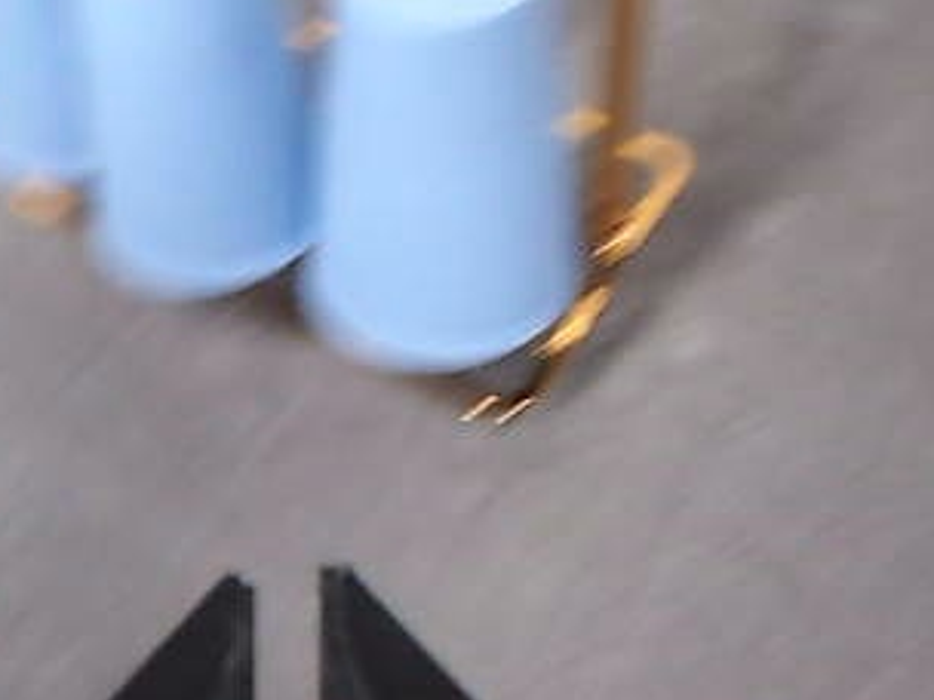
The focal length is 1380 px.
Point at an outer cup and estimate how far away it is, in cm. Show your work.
Position in the image: (450, 259)
Edges: (324, 138), (566, 138)
Span in pixels = 566 − 324 = 242 px
True span ≈ 6.5 cm
Distance = focal length × true span ÷ span in pixels = 1380 × 6.5 ÷ 242 = 37.1 cm
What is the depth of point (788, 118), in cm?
50.6
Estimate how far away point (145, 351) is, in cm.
48.4
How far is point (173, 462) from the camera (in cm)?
45.2
